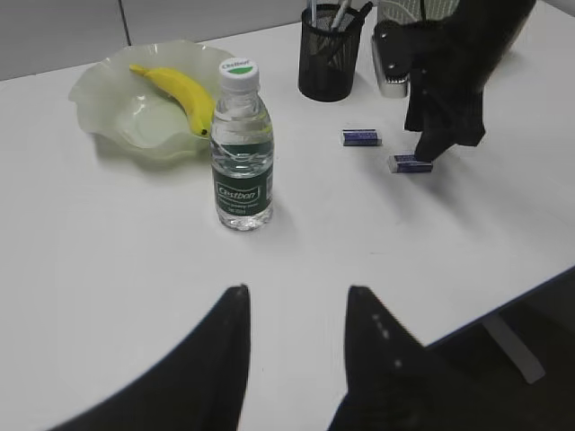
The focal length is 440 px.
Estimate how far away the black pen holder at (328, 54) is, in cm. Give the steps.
Real span ≈ 7.4 cm
Edges: (300, 51), (357, 54)
Span in pixels = √((357 - 300)² + (54 - 51)²) = 57 px
Depth = focal length · real span / span in pixels = 440 · 7.4 / 57 = 57.1 cm
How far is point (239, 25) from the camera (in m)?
0.720
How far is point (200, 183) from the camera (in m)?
0.492
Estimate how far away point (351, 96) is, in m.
0.621
